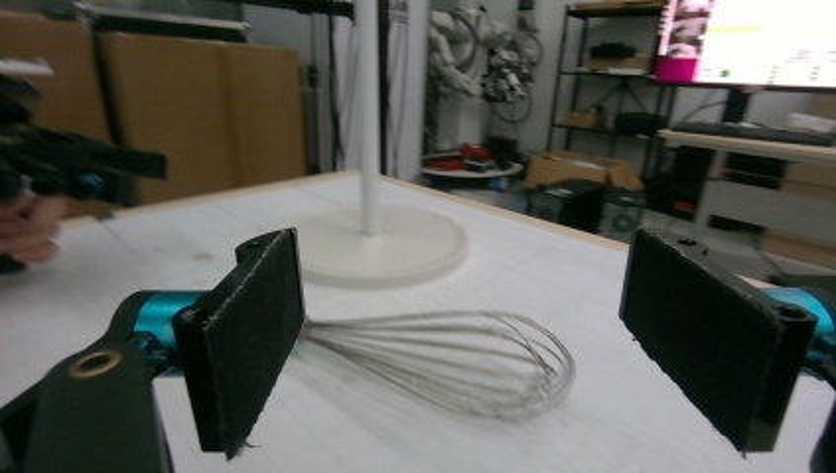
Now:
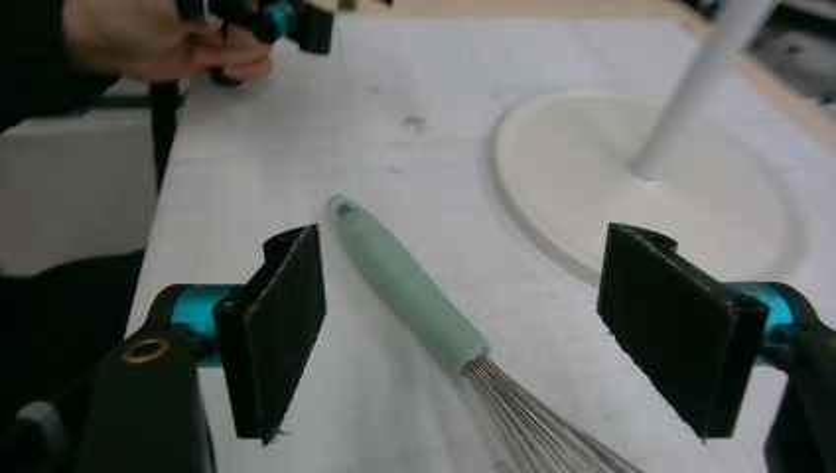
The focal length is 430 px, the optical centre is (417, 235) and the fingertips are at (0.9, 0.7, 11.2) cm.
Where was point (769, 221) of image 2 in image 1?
[445, 235]
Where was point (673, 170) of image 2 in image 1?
[387, 229]
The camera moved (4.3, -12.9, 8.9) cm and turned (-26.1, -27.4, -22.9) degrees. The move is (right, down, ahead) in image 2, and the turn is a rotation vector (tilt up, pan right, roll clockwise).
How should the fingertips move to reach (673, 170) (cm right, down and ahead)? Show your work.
Match in image 1: (387, 229)
Lens distortion: small
Without the rotation = (387, 229) rotated by (26.1, 27.4, 22.9) degrees = (664, 41)
Parallax in y = 41 - 170 = -129 px
Pixels from centre = 41 - 235 = -194 px
Depth = (focal length · move down - pixels from centre · move ahead) / parallax = (430 · (-12.9) - (-194) · 8.9) / (-129) = (-5547 - (-1726.6)) / (-129) = -3820.4 / (-129) = 29.6 cm
Right of the camera ≈ 17.8 cm
Down from the camera ≈ -4.6 cm
From the fingertips = (right, down, depth) - fingertips = (17.8, -4.6, 29.6) - (0.9, 0.7, 11.2) = (16.9, -5.3, 18.4) cm
Between the fingers? no
